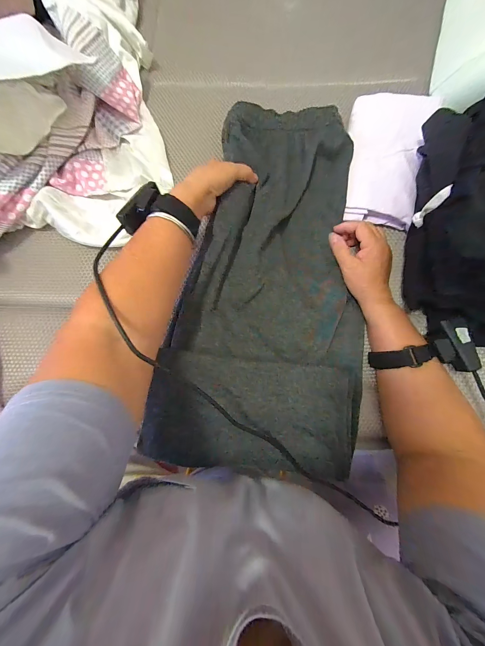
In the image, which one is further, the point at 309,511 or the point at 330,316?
the point at 330,316

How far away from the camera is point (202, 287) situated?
1.091ft

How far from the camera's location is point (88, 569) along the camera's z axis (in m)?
0.13

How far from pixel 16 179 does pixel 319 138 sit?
18.07 inches

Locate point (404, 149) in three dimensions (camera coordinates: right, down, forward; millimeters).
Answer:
(248, -266, 368)

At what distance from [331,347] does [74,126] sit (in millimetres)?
532

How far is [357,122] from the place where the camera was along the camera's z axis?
39.4 centimetres

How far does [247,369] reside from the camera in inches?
12.67

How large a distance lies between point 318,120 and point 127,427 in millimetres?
494

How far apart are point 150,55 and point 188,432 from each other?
0.66 meters

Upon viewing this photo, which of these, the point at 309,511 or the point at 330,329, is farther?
the point at 330,329

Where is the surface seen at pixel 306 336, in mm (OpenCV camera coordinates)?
(89, 18, 334)

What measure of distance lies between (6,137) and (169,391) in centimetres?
39.9

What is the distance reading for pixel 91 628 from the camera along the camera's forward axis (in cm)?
11.6

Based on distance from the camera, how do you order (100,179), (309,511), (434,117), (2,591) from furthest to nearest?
1. (100,179)
2. (434,117)
3. (309,511)
4. (2,591)

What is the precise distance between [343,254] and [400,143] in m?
0.21

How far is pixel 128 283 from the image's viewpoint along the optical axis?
23.8 centimetres

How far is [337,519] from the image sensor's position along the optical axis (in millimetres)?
262

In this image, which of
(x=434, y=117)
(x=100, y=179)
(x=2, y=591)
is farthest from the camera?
(x=100, y=179)

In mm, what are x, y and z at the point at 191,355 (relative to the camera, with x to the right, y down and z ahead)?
(-69, 43, 322)

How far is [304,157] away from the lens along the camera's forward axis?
378mm

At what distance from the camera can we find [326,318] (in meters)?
0.34
